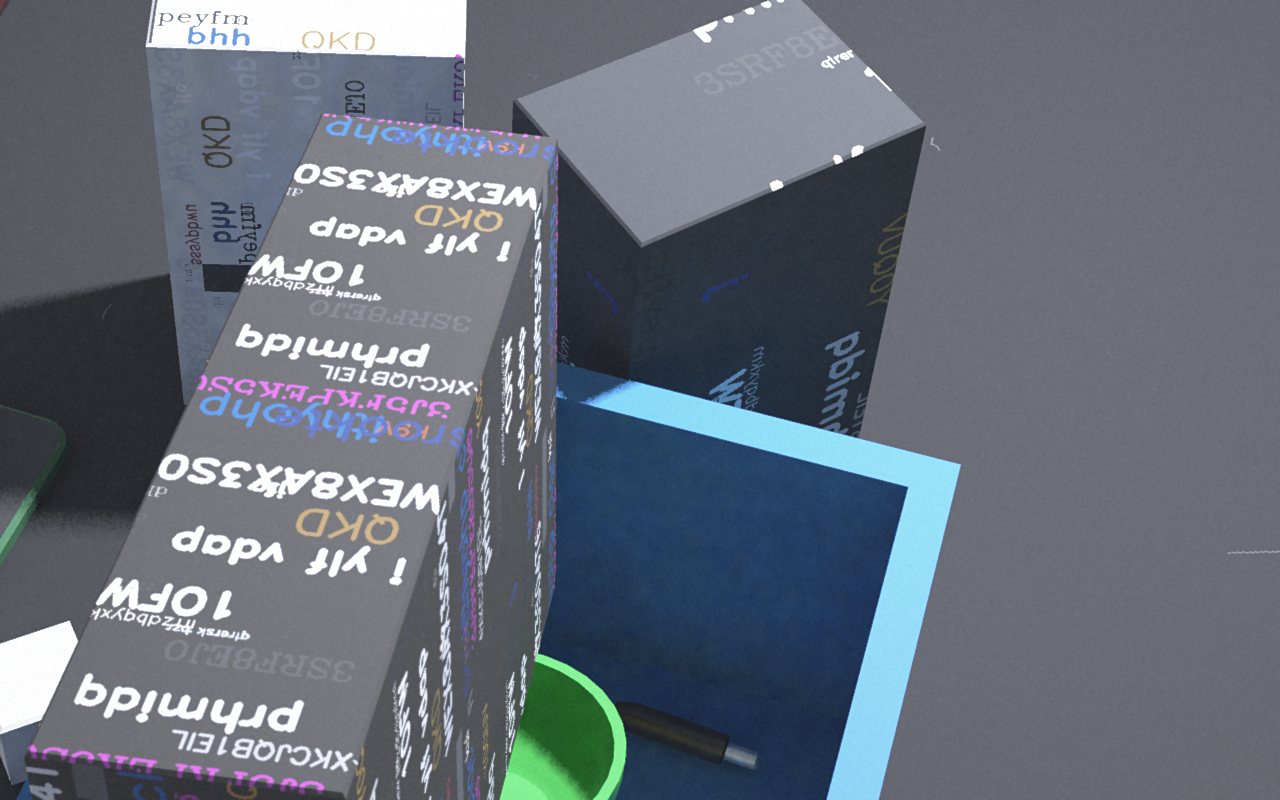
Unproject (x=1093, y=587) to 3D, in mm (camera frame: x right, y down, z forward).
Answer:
(148, 61, 814)

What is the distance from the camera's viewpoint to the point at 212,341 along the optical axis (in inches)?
31.98

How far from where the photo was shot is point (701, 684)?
77.5cm

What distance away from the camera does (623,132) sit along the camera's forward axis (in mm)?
698

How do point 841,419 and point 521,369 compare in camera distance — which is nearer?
point 521,369

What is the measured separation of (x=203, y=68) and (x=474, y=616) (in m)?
0.236

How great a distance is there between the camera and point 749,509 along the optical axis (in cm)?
70.7

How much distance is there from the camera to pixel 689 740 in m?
0.752

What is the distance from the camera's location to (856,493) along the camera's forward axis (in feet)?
2.262

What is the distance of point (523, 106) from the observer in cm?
70.2

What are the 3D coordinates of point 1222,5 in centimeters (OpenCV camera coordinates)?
(23.7, -16.0, 101.1)

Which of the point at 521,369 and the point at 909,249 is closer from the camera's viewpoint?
the point at 521,369

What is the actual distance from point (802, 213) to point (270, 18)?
0.544ft

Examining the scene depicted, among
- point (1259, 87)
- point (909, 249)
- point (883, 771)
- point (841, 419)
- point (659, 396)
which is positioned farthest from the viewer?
point (1259, 87)

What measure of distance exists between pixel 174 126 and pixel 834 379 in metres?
0.217

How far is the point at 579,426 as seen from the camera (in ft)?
2.298

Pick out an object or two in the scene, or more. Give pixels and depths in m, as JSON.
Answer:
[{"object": "plug", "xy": [683, 735], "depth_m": 0.752}]

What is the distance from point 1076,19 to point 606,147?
366mm
